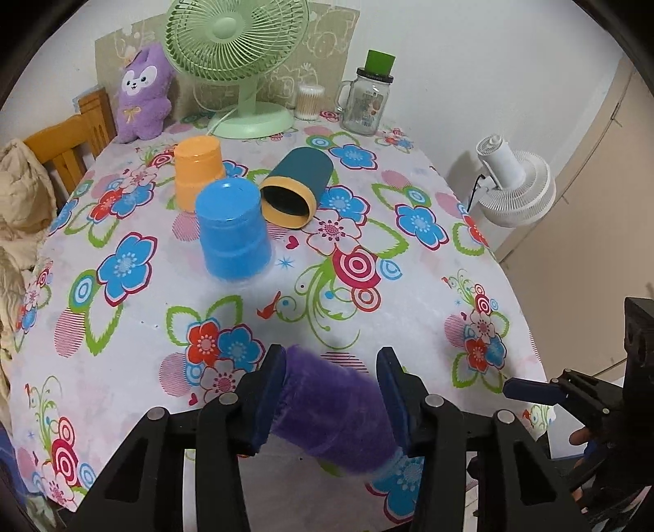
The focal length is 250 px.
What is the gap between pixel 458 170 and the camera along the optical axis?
0.731 m

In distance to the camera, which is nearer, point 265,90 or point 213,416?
point 213,416

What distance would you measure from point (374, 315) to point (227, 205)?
0.162 metres

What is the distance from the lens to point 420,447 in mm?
63

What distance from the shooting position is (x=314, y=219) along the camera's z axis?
289 mm

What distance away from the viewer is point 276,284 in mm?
235

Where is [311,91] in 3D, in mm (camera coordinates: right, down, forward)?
(-37, -393, 399)

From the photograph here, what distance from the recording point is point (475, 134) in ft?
1.982

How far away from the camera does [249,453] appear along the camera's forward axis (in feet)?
0.209

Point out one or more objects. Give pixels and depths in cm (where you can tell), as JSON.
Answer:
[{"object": "blue cup", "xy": [231, 229], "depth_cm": 17.2}, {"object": "orange cup", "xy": [197, 171], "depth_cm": 21.6}, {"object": "teal tube", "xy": [296, 183], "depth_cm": 23.3}, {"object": "purple cup", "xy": [333, 413]}, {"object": "green fan", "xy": [241, 61]}]

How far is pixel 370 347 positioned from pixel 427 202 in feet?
0.852

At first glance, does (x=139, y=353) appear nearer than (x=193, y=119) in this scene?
Yes

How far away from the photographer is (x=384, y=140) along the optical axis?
0.457m

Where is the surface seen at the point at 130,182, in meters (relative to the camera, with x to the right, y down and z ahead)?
(-0.315, -0.163, 0.278)

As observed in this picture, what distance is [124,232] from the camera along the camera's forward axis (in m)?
0.232

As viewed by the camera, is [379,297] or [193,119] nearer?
[379,297]

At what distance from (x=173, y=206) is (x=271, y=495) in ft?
1.078

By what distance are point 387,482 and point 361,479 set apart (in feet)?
0.078
